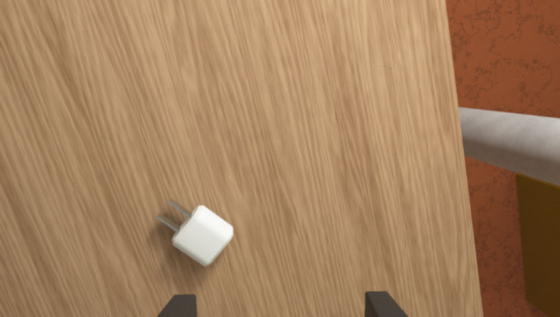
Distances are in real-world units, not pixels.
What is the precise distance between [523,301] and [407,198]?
1434mm

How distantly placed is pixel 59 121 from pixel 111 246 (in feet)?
0.291

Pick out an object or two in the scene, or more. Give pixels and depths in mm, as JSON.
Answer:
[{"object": "plug", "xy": [199, 233], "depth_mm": 234}]

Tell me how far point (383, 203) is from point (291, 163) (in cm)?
7.7

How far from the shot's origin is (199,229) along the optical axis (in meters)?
0.234

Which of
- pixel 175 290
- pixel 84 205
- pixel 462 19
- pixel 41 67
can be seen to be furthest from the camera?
pixel 462 19

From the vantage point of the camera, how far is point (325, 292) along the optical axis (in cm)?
27.7

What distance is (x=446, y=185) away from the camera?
0.272 meters

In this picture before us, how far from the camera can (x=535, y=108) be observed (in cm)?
118.5

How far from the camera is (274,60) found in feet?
0.776

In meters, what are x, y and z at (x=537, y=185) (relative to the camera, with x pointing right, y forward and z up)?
(0.812, 1.137, -0.086)

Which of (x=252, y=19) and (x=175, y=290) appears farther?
(x=175, y=290)

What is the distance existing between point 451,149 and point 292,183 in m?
0.121

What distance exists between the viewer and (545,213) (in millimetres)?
1137

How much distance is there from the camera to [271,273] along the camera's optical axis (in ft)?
0.879

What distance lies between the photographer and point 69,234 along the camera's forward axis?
0.242 metres

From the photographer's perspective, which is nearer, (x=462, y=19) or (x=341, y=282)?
(x=341, y=282)

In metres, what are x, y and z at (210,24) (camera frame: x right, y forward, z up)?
(-0.043, 0.227, 0.084)
